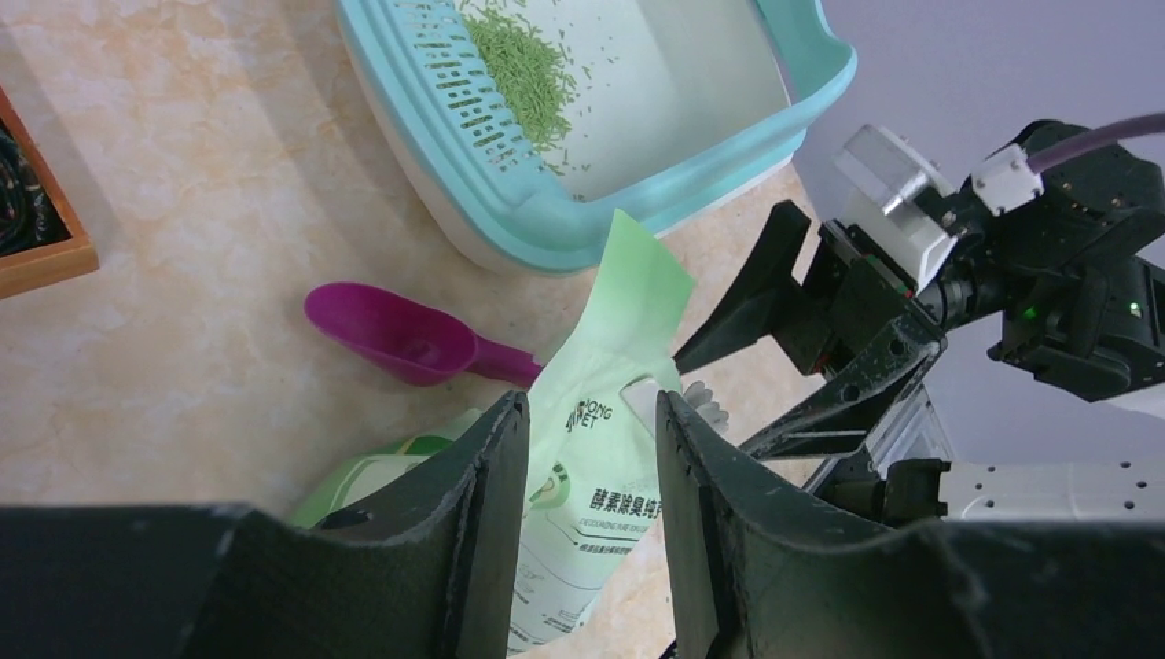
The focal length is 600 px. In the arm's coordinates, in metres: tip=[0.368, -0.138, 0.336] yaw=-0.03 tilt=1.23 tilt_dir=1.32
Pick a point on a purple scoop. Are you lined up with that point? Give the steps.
Purple scoop: at (394, 330)
Spot straight below the gripper: (343, 473)
Error right in the picture ≈ 0.018 m
Error up in the picture ≈ 0.101 m
Picture right, in the arm's axes = (cos(yaw), sin(yaw)) = (cos(-0.03), sin(-0.03)) = (1.000, -0.030)
Picture up, in the arm's axes = (-sin(yaw), cos(yaw)) = (0.030, 1.000)
Move = error right × picture right + error up × picture up = 0.018 × (1.000, -0.030) + 0.101 × (0.030, 1.000) = (0.021, 0.100) m
Goal = tip + move = (0.368, -0.138) + (0.021, 0.100) = (0.389, -0.038) m
Distance to move = √(0.021² + 0.100²) = 0.102 m
Lined up (within 0.02 m)? 0.102 ≥ 0.02, so no
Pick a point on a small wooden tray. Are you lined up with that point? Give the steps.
Small wooden tray: at (58, 261)
Spot straight below the gripper: (343, 473)
Error right in the picture ≈ -0.167 m
Error up in the picture ≈ 0.100 m
Picture right, in the arm's axes = (cos(yaw), sin(yaw)) = (cos(-0.03), sin(-0.03)) = (1.000, -0.030)
Picture up, in the arm's axes = (-sin(yaw), cos(yaw)) = (0.030, 1.000)
Move = error right × picture right + error up × picture up = -0.167 × (1.000, -0.030) + 0.100 × (0.030, 1.000) = (-0.164, 0.105) m
Goal = tip + move = (0.368, -0.138) + (-0.164, 0.105) = (0.204, -0.033) m
Distance to move = √((-0.164)² + 0.105²) = 0.195 m
Lined up (within 0.02 m)? 0.195 ≥ 0.02, so no
